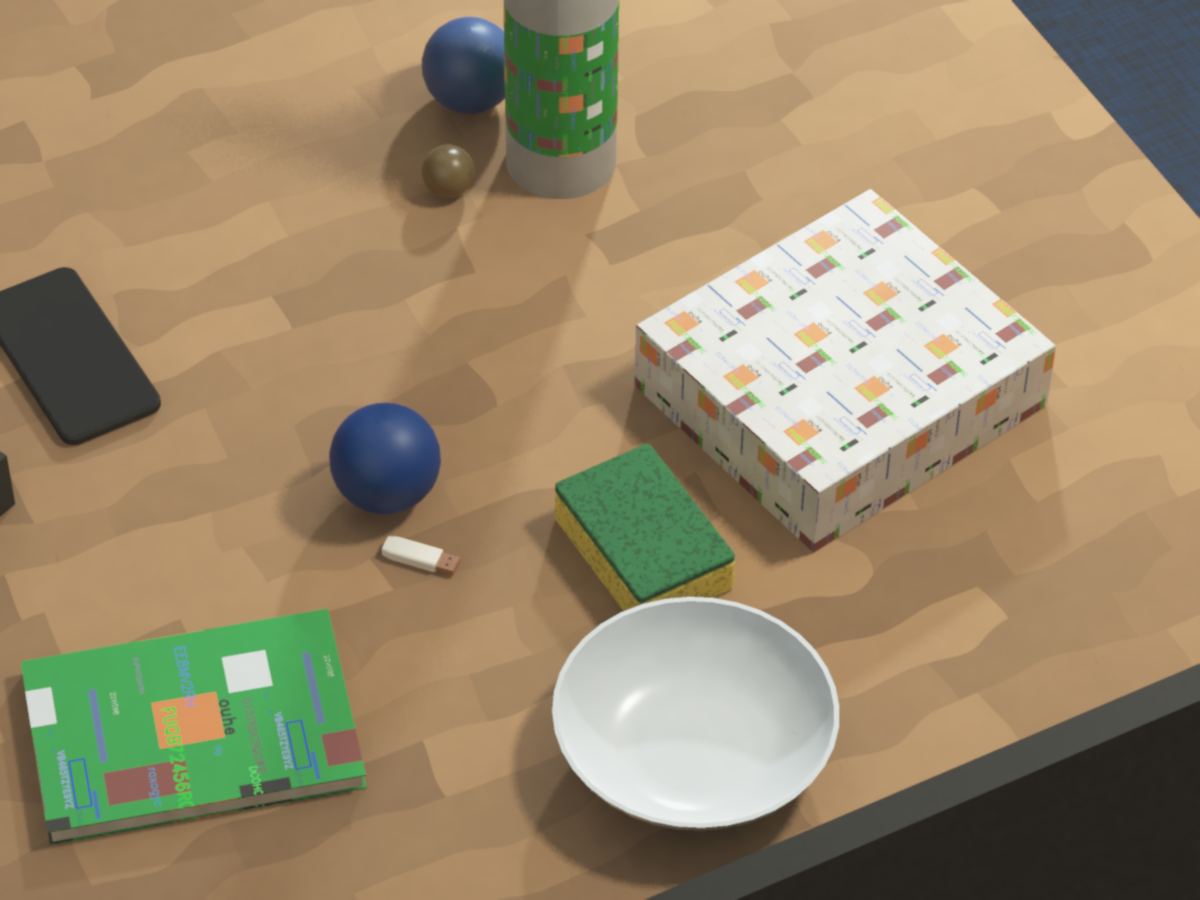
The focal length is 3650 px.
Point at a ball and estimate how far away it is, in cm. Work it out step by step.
Location: (465, 65)
Edges: (461, 17), (464, 113)
Apparent span = sqrt((464 - 461)**2 + (113 - 17)**2) = 96 px
True span ~ 6.5 cm
Distance from the camera = focal length * true span / apparent span = 3650 * 6.5 / 96 = 247.1 cm
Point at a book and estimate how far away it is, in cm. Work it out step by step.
Location: (191, 726)
Edges: (35, 753), (347, 697)
Apparent span = sqrt((347 - 35)**2 + (753 - 697)**2) = 317 px
True span ~ 18.7 cm
Distance from the camera = focal length * true span / apparent span = 3650 * 18.7 / 317 = 215.3 cm
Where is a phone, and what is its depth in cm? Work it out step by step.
Location: (72, 357)
Edges: (26, 385), (114, 328)
Apparent span = sqrt((114 - 26)**2 + (385 - 328)**2) = 105 px
True span ~ 7.1 cm
Distance from the camera = focal length * true span / apparent span = 3650 * 7.1 / 105 = 246.8 cm
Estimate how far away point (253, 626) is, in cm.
221.7
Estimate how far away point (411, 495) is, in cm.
225.8
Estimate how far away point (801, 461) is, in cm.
224.7
